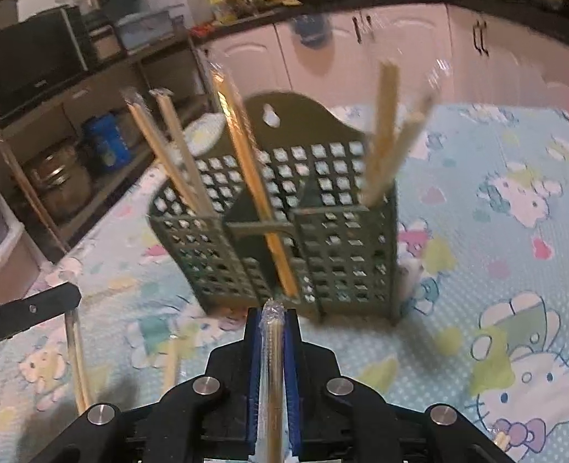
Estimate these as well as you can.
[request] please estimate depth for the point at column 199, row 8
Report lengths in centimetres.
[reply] 166.2 cm
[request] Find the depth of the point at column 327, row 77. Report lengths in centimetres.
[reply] 149.1 cm
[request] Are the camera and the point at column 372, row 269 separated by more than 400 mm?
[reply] no
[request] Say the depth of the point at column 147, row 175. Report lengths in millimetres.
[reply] 581 mm
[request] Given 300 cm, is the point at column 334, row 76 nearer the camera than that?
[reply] yes
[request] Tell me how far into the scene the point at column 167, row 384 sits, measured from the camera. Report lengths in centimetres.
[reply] 24.2 cm
